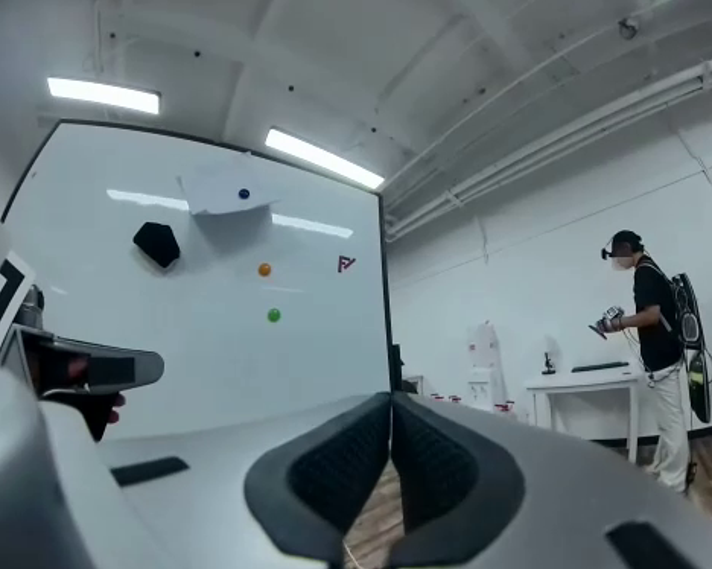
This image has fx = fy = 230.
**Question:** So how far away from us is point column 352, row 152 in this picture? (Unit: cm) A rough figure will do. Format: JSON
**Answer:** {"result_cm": 297}

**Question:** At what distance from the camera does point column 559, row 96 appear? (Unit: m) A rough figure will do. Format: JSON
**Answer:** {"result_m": 1.49}

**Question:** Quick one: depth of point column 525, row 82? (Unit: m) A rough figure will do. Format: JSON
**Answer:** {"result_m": 1.52}

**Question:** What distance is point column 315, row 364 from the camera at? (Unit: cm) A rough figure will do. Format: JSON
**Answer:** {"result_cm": 59}

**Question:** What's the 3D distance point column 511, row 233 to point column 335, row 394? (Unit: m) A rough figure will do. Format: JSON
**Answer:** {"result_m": 2.66}

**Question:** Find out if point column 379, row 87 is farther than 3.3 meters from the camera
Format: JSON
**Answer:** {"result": false}

